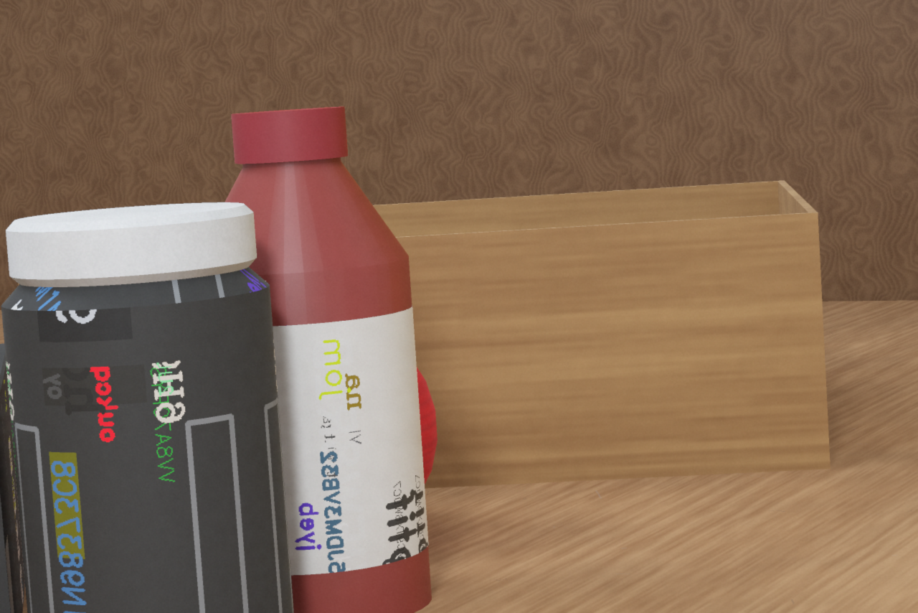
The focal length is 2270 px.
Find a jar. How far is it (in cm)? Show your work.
Position in the image: (145, 413)
Opposite edges: (12, 424), (278, 404)
Size in pixels = √((278 − 12)² + (424 − 404)²) = 267 px
Real size ≈ 6.3 cm
Distance = focal length × real size / size in pixels = 2270 × 6.3 / 267 = 53.6 cm
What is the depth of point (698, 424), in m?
0.768
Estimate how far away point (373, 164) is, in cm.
140.6
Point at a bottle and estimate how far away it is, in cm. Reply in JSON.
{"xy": [338, 367], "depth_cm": 58.0}
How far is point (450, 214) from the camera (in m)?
0.972
